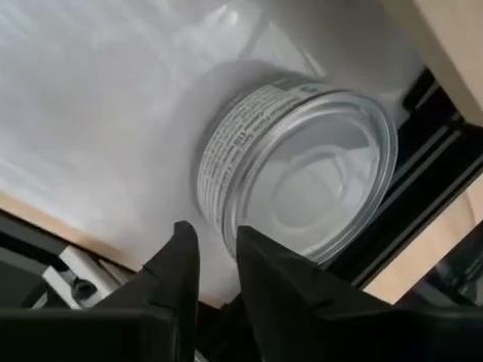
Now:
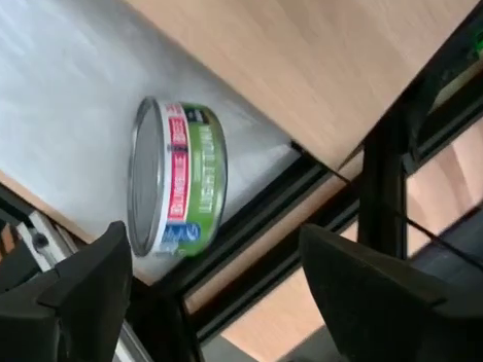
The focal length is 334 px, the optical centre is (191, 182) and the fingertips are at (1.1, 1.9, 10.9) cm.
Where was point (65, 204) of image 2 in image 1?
[111, 228]
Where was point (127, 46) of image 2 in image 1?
out of view
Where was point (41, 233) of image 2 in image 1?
[83, 278]
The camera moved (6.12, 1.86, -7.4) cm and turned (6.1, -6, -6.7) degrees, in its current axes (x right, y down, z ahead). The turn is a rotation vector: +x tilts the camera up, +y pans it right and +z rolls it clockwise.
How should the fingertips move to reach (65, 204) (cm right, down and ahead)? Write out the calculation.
Same point in image 1: (111, 228)
Lens distortion: small
With the camera's turn undone = (111, 228) rotated by (-6.1, 6, 6.7) degrees = (139, 256)
Shift in x = 139 − 65 = 74 px
Pixels from centre = 139 − 191 = -52 px
Depth = (focal length × move right − pixels from centre × move ahead) / shift = (334 × 6.12 − (-52) × (-7.4)) / 74 = (2044.08 − 384.8) / 74 = 1659.28 / 74 = 22.4 cm
Right of the camera = (x − centre x) × depth / focal length = (65 − 191) × 22.4 / 334 = -8.5 cm
Down from the camera = (y − centre y) × depth / focal length = (204 − 182) × 22.4 / 334 = 1.5 cm
From the fingertips = (right, down, depth) − fingertips = (-8.5, 1.5, 22.4) − (1.1, 1.9, 10.9) = (-9.6, -0.4, 11.5) cm
Would the fingertips close on that exact spot? no
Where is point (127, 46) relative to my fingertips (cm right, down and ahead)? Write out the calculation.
Same point in image 1: out of view, so can't triangulate
Estimated depth ≈ 19.1 cm
Right of the camera = (x − centre x) × depth / focal length = (127 − 191) × 19.1 / 334 = -3.7 cm
Down from the camera = (y − centre y) × depth / focal length = (46 − 182) × 19.1 / 334 = -7.8 cm
From the fingertips = (right, down, depth) − fingertips = (-3.7, -7.8, 19.1) − (1.1, 1.9, 10.9) = (-4.8, -9.7, 8.2) cm
Would the fingertips close on that exact spot? no
